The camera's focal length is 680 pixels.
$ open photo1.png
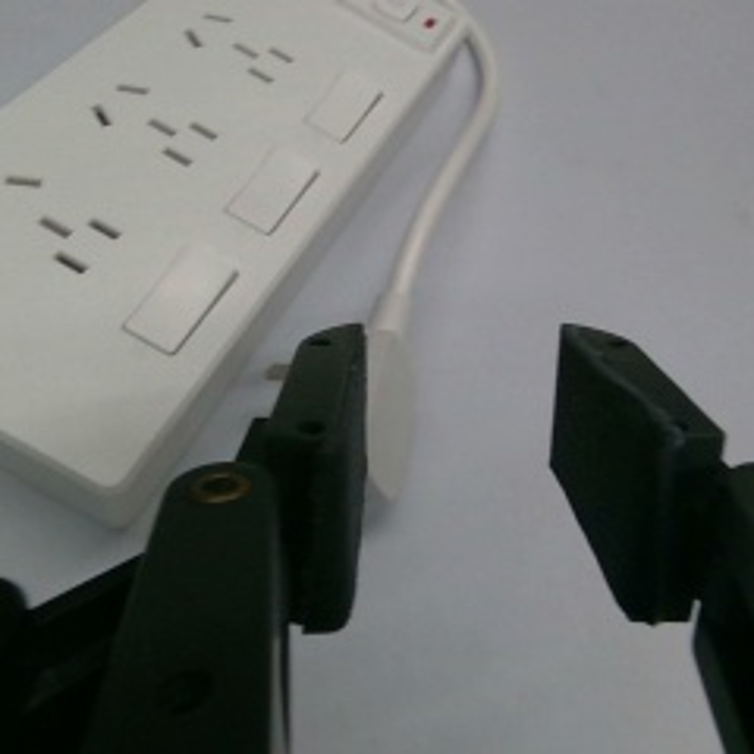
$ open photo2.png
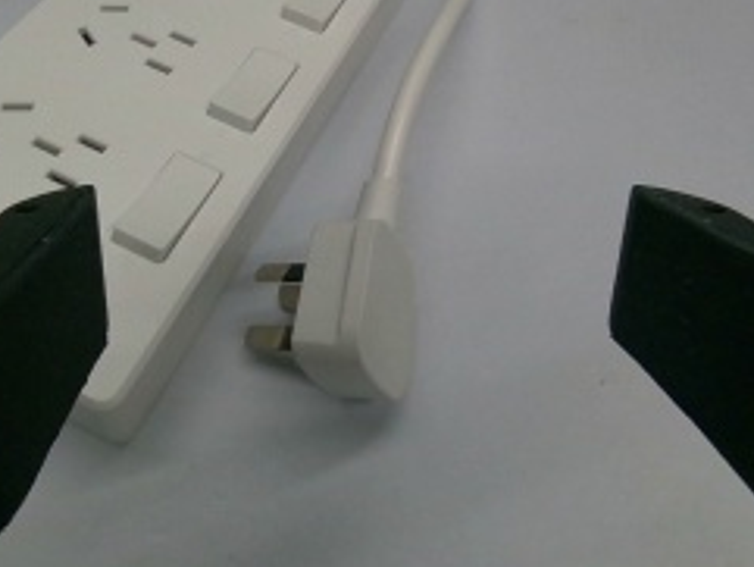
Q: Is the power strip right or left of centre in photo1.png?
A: left
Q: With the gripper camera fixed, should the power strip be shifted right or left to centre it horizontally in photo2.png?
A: right
